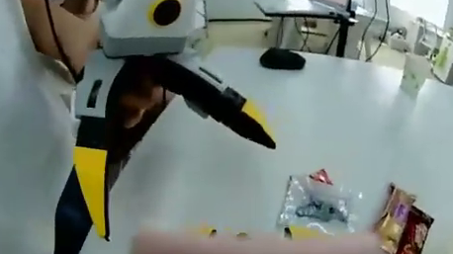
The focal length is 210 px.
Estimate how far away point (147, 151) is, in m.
0.249
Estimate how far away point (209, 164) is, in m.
0.236
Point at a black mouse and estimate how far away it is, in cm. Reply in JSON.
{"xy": [277, 58], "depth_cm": 42.5}
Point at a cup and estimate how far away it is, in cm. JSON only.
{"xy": [417, 69], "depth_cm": 34.7}
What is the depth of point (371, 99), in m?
0.350
